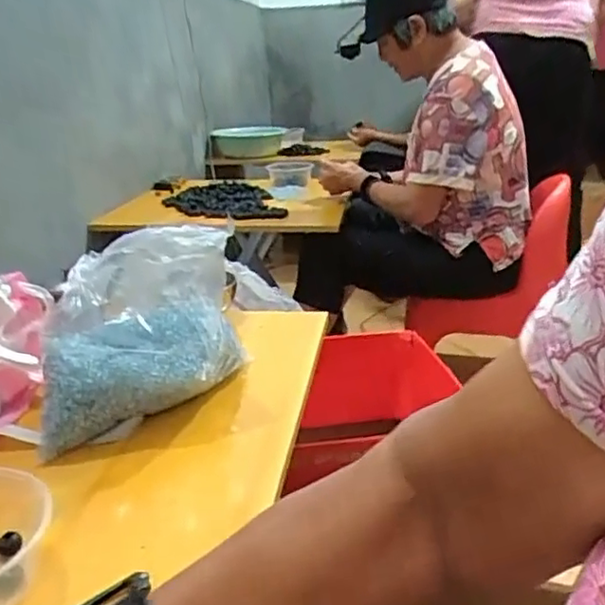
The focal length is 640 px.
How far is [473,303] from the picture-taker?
1542mm

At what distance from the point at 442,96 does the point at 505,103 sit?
13.9 cm

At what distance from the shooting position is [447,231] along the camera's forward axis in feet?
4.87

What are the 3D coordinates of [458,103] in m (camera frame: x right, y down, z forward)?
(0.324, -0.413, 1.334)

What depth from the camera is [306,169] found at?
77.87 inches

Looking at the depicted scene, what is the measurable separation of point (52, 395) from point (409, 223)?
1047 millimetres

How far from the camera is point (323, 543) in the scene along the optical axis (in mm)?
314

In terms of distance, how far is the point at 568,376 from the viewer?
23.7 centimetres

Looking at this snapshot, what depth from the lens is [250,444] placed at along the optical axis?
2.110 feet

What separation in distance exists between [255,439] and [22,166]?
99.1 centimetres

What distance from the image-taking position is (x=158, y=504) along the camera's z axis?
25.31 inches

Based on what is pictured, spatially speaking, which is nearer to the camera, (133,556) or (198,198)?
(133,556)

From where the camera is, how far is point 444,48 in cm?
147.7

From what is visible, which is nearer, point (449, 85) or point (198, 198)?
point (449, 85)

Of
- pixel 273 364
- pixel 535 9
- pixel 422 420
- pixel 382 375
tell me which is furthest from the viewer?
pixel 535 9

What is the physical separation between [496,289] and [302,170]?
29.49 inches

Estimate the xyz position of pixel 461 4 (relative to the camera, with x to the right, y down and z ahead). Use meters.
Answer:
(0.418, -0.785, 1.691)

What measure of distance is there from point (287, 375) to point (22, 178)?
81.2cm

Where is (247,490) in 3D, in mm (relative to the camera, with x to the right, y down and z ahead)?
(-57, 193, 657)

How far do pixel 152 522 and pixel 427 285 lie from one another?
101.1cm

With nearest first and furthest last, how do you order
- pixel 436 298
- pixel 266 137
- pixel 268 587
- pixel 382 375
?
pixel 268 587 → pixel 382 375 → pixel 436 298 → pixel 266 137

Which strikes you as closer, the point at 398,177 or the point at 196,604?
the point at 196,604

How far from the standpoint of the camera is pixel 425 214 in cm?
146.4
